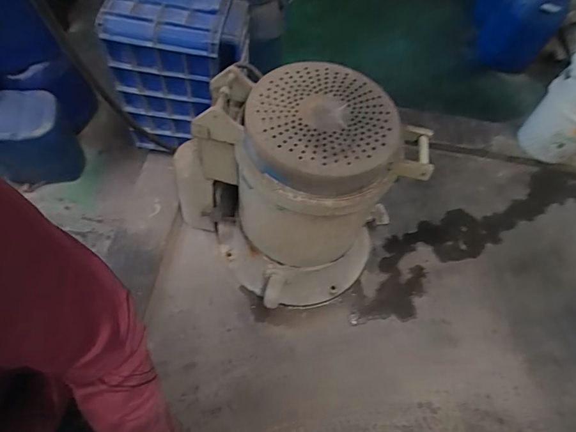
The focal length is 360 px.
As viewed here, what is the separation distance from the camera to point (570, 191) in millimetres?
1768

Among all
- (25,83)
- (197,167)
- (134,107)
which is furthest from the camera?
(25,83)

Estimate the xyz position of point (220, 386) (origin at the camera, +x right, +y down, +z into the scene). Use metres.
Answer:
(-0.229, 0.581, 1.241)

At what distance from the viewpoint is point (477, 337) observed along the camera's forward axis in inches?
54.99

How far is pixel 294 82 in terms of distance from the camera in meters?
1.004

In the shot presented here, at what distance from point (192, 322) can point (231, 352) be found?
182 millimetres

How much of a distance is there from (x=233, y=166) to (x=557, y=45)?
2318mm

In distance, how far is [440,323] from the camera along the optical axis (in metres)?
1.425

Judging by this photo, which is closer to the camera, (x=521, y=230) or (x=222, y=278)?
(x=222, y=278)

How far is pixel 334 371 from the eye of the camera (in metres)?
1.283

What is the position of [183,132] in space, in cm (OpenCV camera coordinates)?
(-42.3, -33.9, 147.9)

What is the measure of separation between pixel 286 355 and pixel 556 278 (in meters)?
1.194

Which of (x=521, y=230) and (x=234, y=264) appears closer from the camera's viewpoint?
(x=234, y=264)

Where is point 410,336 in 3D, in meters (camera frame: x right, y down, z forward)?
(0.469, 0.461, 1.392)

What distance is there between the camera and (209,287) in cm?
140.4

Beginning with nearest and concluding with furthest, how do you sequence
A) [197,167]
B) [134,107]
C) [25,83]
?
[197,167] → [134,107] → [25,83]

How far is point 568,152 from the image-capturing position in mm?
1687

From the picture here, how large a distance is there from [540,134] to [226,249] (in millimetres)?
1519

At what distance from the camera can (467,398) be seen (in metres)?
1.279

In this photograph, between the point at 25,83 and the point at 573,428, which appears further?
the point at 25,83

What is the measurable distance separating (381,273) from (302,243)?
51.2 cm

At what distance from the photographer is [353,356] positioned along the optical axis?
4.320ft

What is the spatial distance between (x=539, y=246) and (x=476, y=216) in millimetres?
292
